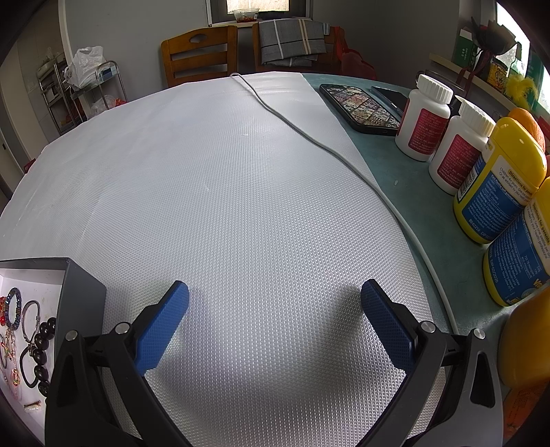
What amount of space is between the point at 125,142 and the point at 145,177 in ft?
0.388

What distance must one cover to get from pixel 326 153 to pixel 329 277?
12.3 cm

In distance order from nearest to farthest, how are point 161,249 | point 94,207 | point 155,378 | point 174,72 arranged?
point 155,378
point 161,249
point 94,207
point 174,72

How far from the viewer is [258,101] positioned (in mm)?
266

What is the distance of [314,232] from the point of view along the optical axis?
0.138m

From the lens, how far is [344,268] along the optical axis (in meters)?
0.122

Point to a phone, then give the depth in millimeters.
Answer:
(361, 107), 240 millimeters

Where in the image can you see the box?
(81, 289)

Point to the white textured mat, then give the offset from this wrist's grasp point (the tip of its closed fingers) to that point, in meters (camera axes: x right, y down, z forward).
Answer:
(223,189), offset (-0.039, -0.065, 0.033)

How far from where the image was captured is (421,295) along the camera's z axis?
0.107 meters

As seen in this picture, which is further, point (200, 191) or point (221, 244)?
point (200, 191)

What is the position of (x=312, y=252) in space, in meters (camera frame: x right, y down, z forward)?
(0.025, 0.017, 0.129)

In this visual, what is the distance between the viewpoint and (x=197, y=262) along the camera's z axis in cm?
12.6

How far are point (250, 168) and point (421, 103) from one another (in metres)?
0.183

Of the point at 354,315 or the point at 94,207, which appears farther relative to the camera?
the point at 94,207

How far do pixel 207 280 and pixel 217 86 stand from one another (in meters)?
0.361

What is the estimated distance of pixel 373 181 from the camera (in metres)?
0.165

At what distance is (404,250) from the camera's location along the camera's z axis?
5.01 inches

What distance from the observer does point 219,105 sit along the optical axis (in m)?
0.265

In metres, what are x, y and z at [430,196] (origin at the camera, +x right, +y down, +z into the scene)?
(0.147, -0.027, 0.156)

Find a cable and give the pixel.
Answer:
(309, 138)
